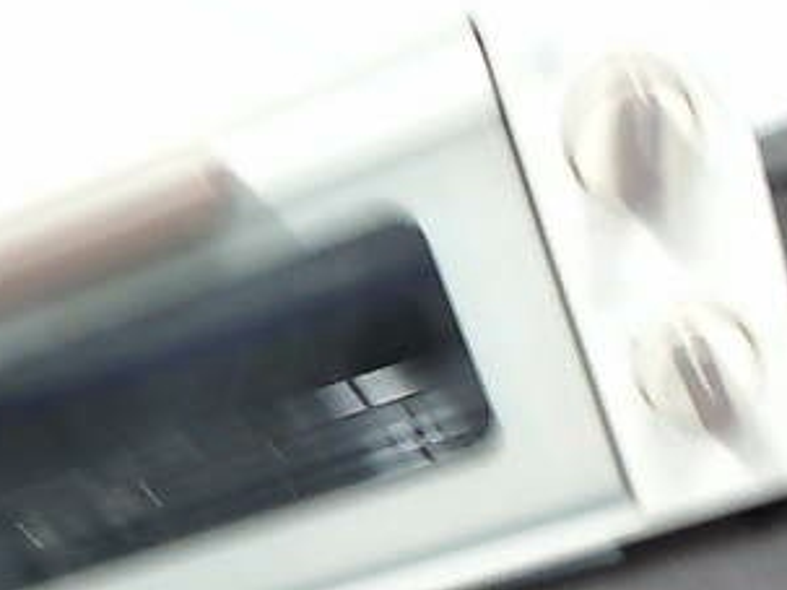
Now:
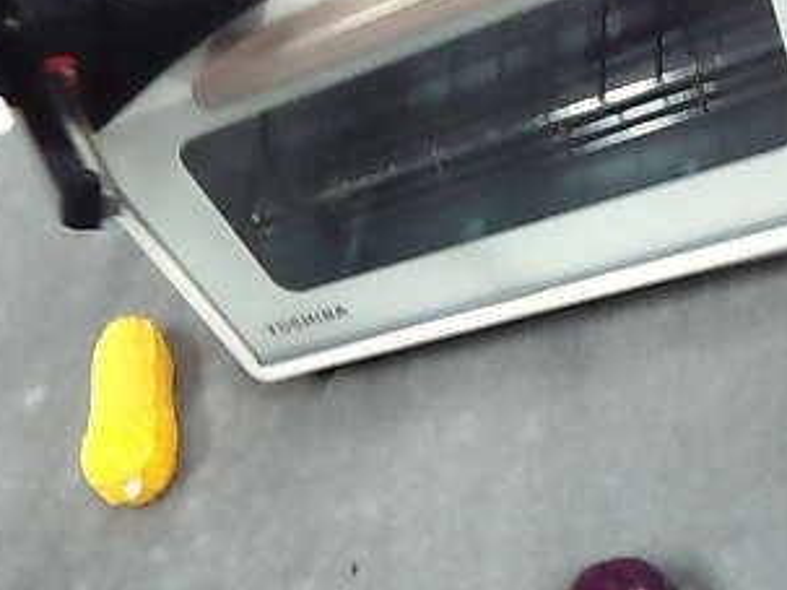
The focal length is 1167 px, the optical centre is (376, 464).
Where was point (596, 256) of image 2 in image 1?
[297, 580]
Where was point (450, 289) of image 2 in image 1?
out of view
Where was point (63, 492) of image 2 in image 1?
out of view
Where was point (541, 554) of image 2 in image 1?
out of view
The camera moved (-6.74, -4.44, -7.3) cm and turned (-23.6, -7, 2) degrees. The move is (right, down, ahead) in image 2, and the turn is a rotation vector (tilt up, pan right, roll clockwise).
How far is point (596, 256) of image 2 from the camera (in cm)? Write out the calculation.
Same point in image 1: (297, 580)
Lens distortion: small
Without the rotation = (297, 580) rotated by (23.6, 7, -2) degrees = (437, 86)
Disparity in y = 86 - 256 = -170 px
Pixels from centre = 86 - 464 = -378 px
Depth = (focal length * move down - pixels from centre * move ahead) / disparity = (1167 * (-4.44) - (-378) * (-7.3)) / (-170) = (-5181.48 - 2759.4) / (-170) = -7940.88 / (-170) = 46.7 cm
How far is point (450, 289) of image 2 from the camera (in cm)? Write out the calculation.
Same point in image 1: out of view, so can't triangulate
Estimated depth ~ 49.3 cm
